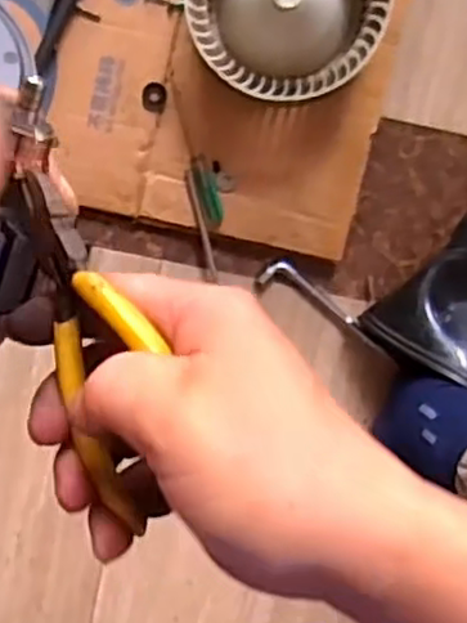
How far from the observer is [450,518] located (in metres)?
0.228

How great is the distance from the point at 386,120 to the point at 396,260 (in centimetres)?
11.7

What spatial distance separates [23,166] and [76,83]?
0.434m

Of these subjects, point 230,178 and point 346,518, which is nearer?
point 346,518

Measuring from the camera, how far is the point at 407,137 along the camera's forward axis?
719mm

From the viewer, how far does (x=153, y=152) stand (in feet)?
2.263

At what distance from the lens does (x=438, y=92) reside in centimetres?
71.8

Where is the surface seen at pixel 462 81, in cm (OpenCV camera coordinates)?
(18.9, -18.9, 71.7)

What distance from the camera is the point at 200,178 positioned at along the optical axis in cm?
68.6

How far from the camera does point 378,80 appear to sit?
672 millimetres

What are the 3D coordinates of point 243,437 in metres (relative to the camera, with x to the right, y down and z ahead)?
(0.003, 0.033, 0.217)

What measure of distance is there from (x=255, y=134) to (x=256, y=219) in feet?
0.223

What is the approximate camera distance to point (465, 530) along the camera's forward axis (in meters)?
0.226

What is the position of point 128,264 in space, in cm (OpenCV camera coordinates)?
(-9.0, -3.9, 70.8)

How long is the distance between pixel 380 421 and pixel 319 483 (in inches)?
20.20

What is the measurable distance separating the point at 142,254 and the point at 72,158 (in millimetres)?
97

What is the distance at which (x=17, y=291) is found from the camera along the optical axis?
0.287 meters

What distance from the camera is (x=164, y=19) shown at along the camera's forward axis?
67.4 centimetres

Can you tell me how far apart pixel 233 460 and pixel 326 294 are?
52.5 cm
